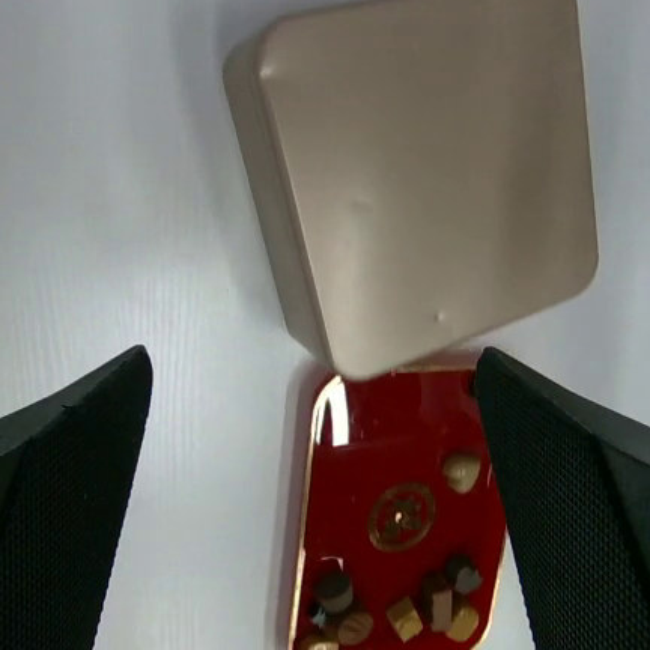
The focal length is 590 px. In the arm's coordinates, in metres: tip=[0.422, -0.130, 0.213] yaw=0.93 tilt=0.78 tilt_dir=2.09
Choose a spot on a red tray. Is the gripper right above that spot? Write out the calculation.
Red tray: at (382, 438)
Going straight down, the gripper lands at: (186, 267)
Offset right in the image ≈ 0.128 m
Offset up in the image ≈ -0.123 m
Image right, in the arm's axes = (cos(yaw), sin(yaw)) = (cos(0.93), sin(0.93)) = (0.598, 0.802)
Image up, in the arm's axes = (-sin(yaw), cos(yaw)) = (-0.802, 0.598)
Move = offset right × image right + offset up × image up = 0.128 × (0.598, 0.802) + (-0.123) × (-0.802, 0.598) = (0.175, 0.029) m
Goal = tip + move = (0.422, -0.130) + (0.175, 0.029) = (0.597, -0.101) m
Distance to move = √(0.175² + 0.029²) = 0.177 m
Lined up (within 0.02 m)? 0.177 ≥ 0.02, so no
